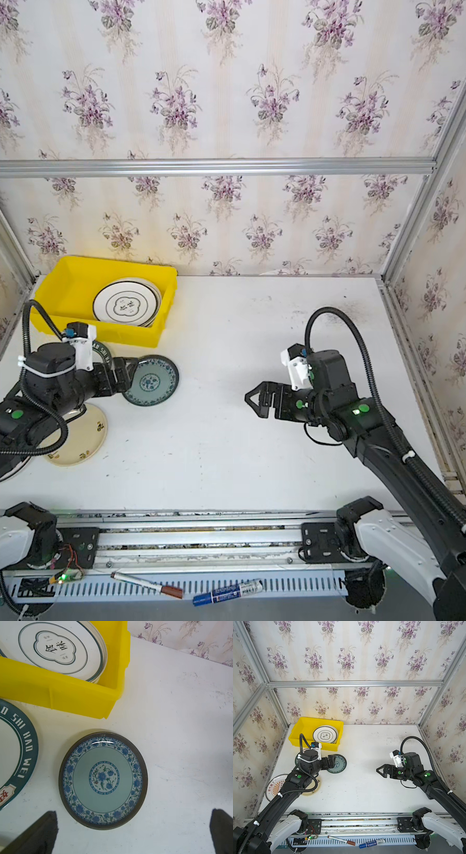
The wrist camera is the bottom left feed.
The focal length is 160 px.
The teal patterned plate at pixel (103, 780) is on the left or the right of the end effector? Tell me briefly. Answer: Left!
After a 3 inches push forward along its pointing axis, is the end effector still shy of the teal patterned plate at pixel (103, 780)? Answer: Yes
